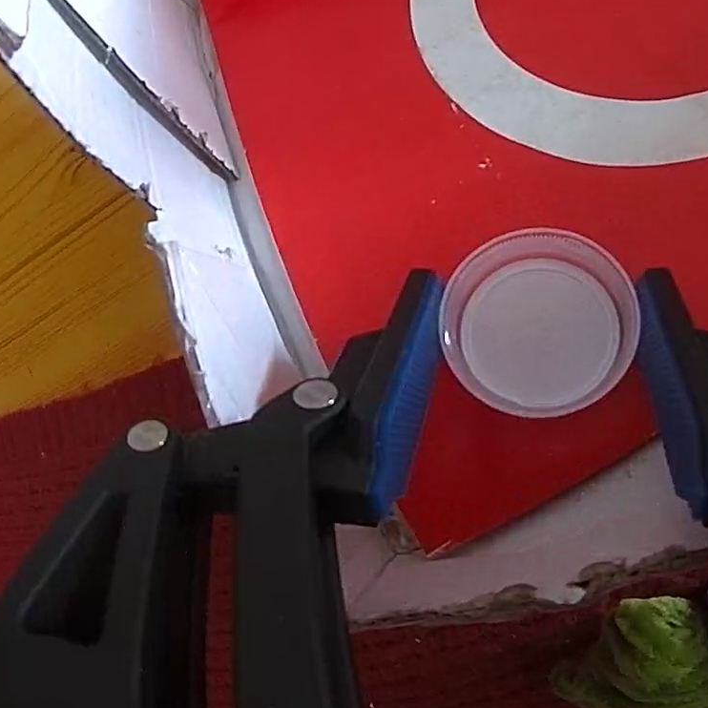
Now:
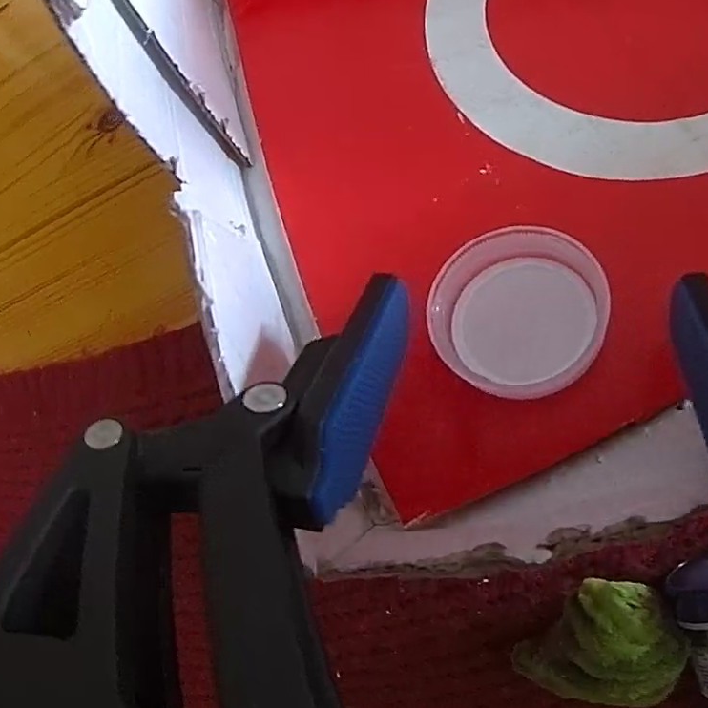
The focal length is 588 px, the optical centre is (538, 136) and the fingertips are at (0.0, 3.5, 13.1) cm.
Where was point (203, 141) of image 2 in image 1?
[181, 159]
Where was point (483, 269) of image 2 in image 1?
[488, 276]
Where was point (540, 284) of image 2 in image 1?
[551, 289]
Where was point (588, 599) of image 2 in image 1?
[625, 623]
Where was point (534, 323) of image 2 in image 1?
[550, 333]
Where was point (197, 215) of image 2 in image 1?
[173, 246]
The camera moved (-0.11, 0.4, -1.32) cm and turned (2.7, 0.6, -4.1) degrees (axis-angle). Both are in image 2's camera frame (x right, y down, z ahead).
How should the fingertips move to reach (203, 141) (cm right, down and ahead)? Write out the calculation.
Same point in image 1: (181, 159)
Lens distortion: too large to triangulate
Depth ≈ 14.0 cm
Right of the camera ≈ -9.0 cm
Down from the camera ≈ 0.1 cm
Offset = (right, down, depth) − fingertips = (-9.0, 0.1, 14.0) − (0.0, 3.5, 13.1) = (-9.0, -3.4, 0.9) cm
Between the fingers? no
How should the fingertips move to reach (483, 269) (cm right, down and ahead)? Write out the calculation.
Same point in image 1: (488, 276)
Lens distortion: small
Corrected for the turn = (488, 276) rotated by (-2.7, -0.6, 4.1) degrees = (470, 302)
Disparity in y = 302 − 269 = 33 px
Pixels from centre = 302 − 136 = 166 px
Depth = (focal length × move down − pixels from centre × move ahead) / disparity = (588 × 0.4 − 166 × (-1.32)) / 33 = (235.2 − (-219.12)) / 33 = 454.32 / 33 = 13.8 cm
Right of the camera = (x − centre x) × depth / focal length = (483 − 538) × 13.8 / 588 = -1.3 cm
Down from the camera = (y − centre y) × depth / focal length = (269 − 136) × 13.8 / 588 = 3.1 cm
Offset = (right, down, depth) − fingertips = (-1.3, 3.1, 13.8) − (0.0, 3.5, 13.1) = (-1.3, -0.4, 0.7) cm
Between the fingers? maybe
